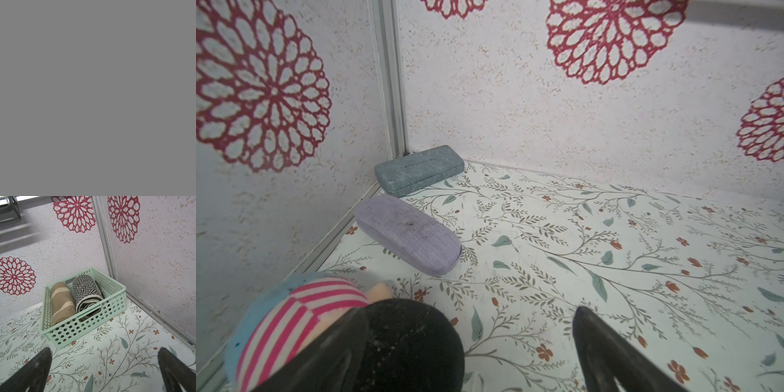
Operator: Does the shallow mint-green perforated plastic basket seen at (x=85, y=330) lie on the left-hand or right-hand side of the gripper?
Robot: left
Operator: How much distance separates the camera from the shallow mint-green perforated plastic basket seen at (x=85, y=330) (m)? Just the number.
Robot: 0.322
